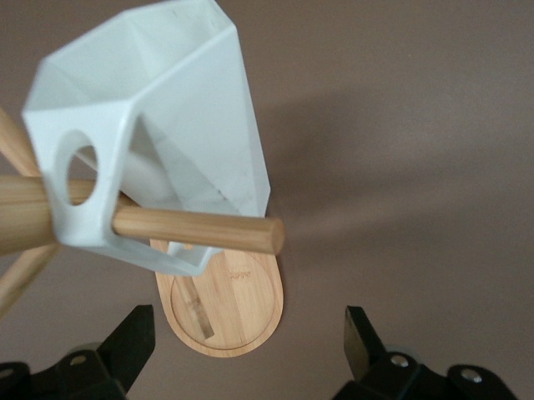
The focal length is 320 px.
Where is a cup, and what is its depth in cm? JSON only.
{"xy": [196, 121], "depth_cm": 12.2}
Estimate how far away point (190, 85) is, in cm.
11.4
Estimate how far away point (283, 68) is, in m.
0.356
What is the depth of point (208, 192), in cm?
14.5
